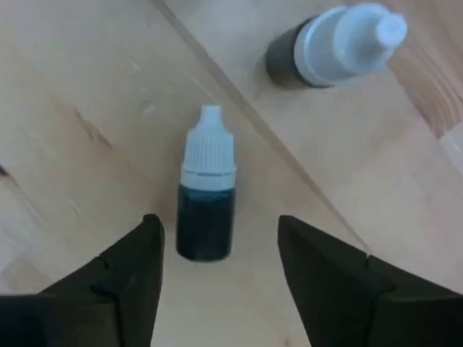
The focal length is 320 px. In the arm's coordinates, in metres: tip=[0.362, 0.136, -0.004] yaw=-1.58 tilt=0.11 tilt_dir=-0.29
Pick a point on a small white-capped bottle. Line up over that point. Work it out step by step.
Small white-capped bottle: at (339, 47)
Spot straight below the gripper: (222, 226)
Gap right in the picture ≈ 0.020 m
Gap up in the picture ≈ 0.054 m
Picture right, in the arm's axes = (cos(yaw), sin(yaw)) = (cos(-1.58), sin(-1.58)) = (-0.009, -1.000)
Picture up, in the arm's axes = (-sin(yaw), cos(yaw)) = (1.000, -0.009)
Move = gap right × picture right + gap up × picture up = 0.020 × (-0.009, -1.000) + 0.054 × (1.000, -0.009) = (0.054, -0.020) m
Goal = tip + move = (0.362, 0.136) + (0.054, -0.020) = (0.416, 0.116) m
Length of the move = √(0.054² + (-0.020)²) = 0.058 m
Lined up already (within 0.02 m)? 0.058 ≥ 0.02, so no
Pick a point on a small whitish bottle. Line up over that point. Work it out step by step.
Small whitish bottle: at (206, 195)
Spot straight below the gripper: (222, 226)
Gap right in the picture ≈ -0.006 m
Gap up in the picture ≈ 0.015 m
Picture right, in the arm's axes = (cos(yaw), sin(yaw)) = (cos(-1.58), sin(-1.58)) = (-0.009, -1.000)
Picture up, in the arm's axes = (-sin(yaw), cos(yaw)) = (1.000, -0.009)
Move = gap right × picture right + gap up × picture up = -0.006 × (-0.009, -1.000) + 0.015 × (1.000, -0.009) = (0.015, 0.006) m
Goal = tip + move = (0.362, 0.136) + (0.015, 0.006) = (0.377, 0.142) m
Length of the move = √(0.015² + 0.006²) = 0.016 m
Lined up already (within 0.02 m)? 0.016 < 0.02, so yes
